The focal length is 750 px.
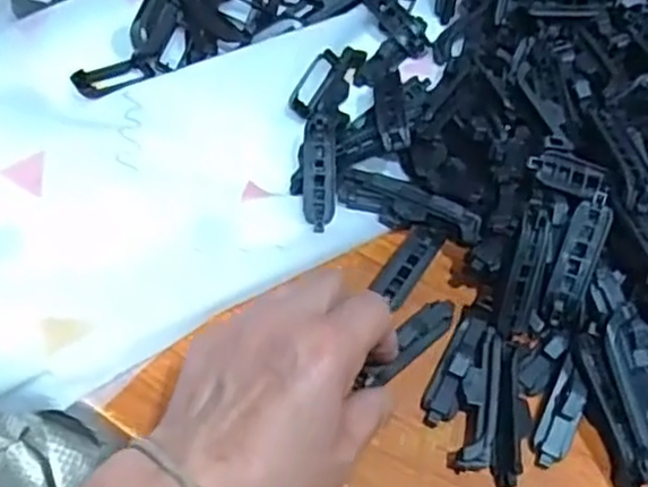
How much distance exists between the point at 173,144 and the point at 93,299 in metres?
0.11

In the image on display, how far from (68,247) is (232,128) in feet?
0.41

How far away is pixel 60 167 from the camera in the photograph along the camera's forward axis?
0.42 metres

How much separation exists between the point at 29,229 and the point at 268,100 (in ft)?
0.55

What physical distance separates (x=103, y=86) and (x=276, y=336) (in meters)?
0.24

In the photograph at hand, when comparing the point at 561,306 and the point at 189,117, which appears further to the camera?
the point at 189,117

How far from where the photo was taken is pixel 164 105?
0.46 meters

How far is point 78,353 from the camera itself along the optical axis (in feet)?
1.25

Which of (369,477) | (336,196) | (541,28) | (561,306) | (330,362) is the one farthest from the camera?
(541,28)

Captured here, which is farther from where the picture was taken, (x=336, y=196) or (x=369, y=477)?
(x=336, y=196)

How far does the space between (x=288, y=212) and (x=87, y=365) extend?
140mm

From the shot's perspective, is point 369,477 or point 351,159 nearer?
point 369,477

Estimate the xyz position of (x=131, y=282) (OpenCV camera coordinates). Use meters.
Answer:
(-0.104, 0.021, 0.404)

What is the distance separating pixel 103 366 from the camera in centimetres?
38.2

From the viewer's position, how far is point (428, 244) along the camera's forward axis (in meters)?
0.43

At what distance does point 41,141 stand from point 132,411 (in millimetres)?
164

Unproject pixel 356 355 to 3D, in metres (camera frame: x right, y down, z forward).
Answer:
(0.014, 0.048, 0.322)

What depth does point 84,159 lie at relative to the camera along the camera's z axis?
426mm

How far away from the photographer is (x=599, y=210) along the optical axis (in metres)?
0.39

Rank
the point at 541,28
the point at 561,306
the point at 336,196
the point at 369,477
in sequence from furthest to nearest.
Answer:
the point at 541,28 → the point at 336,196 → the point at 561,306 → the point at 369,477

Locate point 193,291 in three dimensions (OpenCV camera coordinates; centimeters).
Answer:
(-7.1, 2.6, 40.8)

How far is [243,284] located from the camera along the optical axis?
415 millimetres

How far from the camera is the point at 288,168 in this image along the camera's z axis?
1.521 ft
